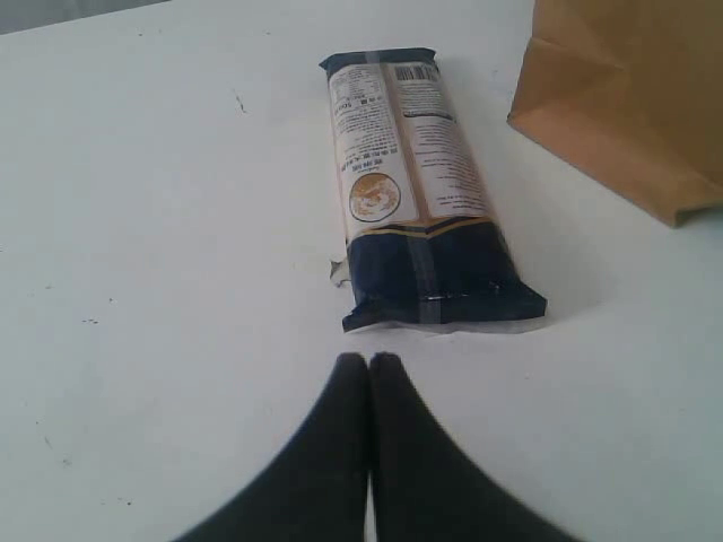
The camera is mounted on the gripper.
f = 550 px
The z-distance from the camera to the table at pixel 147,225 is 35.1cm.
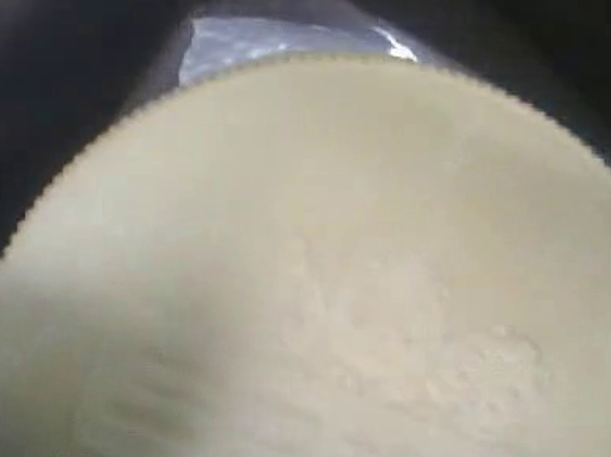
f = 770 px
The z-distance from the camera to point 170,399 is 7.5cm.
